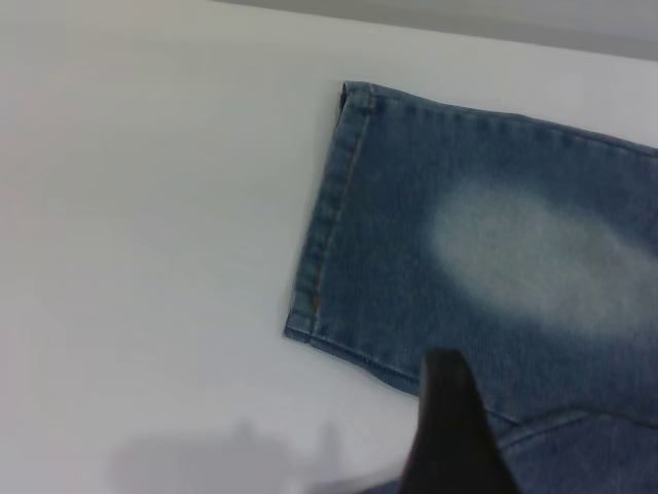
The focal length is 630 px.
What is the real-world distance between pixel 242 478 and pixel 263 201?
175mm

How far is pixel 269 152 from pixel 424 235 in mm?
121

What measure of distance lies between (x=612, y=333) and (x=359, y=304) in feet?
0.57

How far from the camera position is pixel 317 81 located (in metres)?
0.47

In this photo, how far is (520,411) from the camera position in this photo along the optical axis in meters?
0.39

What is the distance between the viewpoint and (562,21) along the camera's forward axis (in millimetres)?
538

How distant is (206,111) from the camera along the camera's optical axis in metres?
0.44

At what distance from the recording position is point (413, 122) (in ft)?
1.51

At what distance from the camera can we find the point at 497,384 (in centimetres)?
39.8

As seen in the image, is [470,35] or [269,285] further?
[470,35]

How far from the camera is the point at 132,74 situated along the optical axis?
44.3 cm

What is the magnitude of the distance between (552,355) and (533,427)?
5.1 centimetres

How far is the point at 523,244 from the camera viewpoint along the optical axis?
17.33 inches

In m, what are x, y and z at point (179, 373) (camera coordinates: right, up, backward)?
(-0.092, -0.070, -0.372)

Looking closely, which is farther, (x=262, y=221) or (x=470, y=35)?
(x=470, y=35)

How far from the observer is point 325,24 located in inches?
19.40

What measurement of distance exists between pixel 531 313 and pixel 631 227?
111 millimetres

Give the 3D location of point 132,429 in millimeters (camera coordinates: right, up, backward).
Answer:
(-114, -98, -356)

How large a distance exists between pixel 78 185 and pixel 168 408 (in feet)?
0.51

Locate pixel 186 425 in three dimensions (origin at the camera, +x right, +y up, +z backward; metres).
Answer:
(-0.085, -0.098, -0.362)
